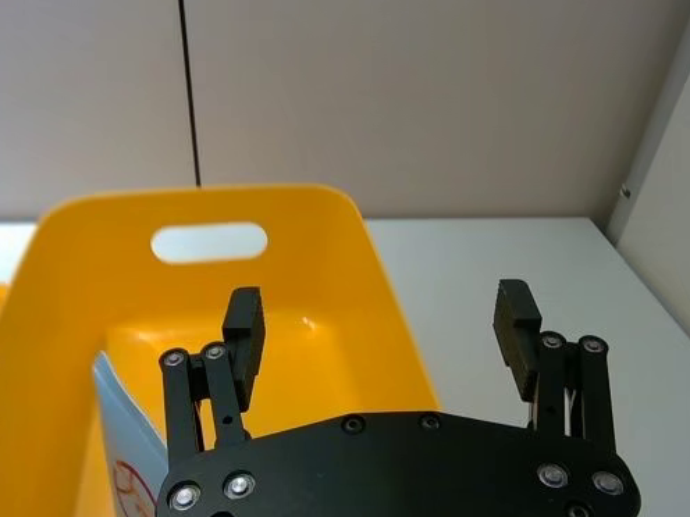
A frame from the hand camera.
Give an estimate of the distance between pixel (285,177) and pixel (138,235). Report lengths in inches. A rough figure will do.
6 inches

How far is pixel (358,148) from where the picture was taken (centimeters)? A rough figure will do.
47 centimeters

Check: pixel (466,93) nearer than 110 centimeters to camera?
yes

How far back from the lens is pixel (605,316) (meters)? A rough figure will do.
0.45 meters

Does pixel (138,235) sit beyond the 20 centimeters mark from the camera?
yes

